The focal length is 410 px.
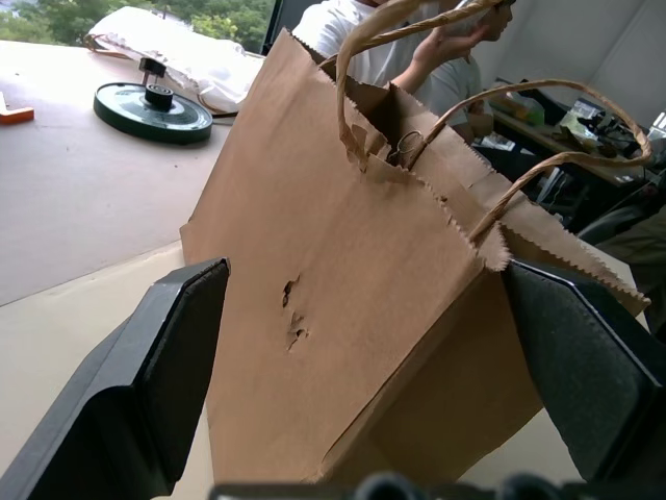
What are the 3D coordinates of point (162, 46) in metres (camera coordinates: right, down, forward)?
(-0.255, -0.297, 0.583)

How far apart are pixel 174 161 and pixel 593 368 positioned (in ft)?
1.341

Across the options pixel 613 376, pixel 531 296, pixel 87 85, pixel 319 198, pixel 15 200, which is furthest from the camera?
pixel 87 85

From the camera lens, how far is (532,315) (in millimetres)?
88

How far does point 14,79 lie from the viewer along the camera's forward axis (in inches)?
16.74

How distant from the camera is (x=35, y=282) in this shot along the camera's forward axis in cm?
22.8

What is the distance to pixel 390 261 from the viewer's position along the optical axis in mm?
116

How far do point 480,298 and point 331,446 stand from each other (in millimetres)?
62

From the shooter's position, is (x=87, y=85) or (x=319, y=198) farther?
(x=87, y=85)

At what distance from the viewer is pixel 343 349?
0.124 meters

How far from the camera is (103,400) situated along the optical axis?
59 mm

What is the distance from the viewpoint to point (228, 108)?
1.797ft

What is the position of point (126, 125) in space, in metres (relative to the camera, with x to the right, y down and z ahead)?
(-0.218, -0.130, 0.415)

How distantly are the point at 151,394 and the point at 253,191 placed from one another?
156 mm

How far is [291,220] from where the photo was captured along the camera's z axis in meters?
0.169

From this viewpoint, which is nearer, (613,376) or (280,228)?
(613,376)

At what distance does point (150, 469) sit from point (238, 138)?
0.210m

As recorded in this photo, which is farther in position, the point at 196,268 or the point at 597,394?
the point at 196,268

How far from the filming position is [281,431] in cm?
14.2

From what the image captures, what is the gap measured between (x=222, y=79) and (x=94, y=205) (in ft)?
1.085

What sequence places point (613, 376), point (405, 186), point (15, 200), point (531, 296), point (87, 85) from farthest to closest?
1. point (87, 85)
2. point (15, 200)
3. point (405, 186)
4. point (531, 296)
5. point (613, 376)

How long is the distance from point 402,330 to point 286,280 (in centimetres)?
6.9

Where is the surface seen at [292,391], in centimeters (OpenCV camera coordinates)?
(-1.6, 4.8, 14.1)
